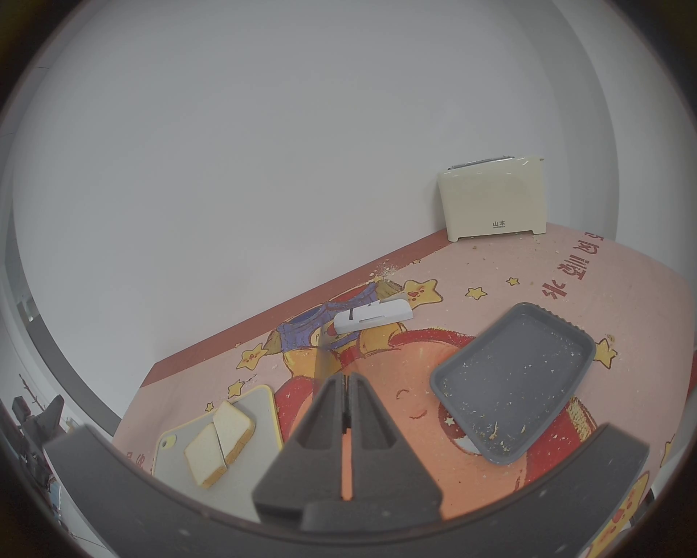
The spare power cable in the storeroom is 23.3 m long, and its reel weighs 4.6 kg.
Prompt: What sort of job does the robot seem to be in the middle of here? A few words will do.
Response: Preparing or toasting sliced bread

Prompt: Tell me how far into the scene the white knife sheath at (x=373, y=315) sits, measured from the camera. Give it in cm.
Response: 26.1 cm

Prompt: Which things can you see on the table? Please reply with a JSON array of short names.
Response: ["toaster", "grey tray", "cutting board", "bread slices", "white-handled object", "crumbs"]

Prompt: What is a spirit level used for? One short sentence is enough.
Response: A spirit level is used to check whether a surface is perfectly horizontal or vertical.

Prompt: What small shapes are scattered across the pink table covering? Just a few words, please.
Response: Yellow cartoon stars

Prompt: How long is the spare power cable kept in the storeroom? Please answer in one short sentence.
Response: The spare power cable is 23.3 m long.

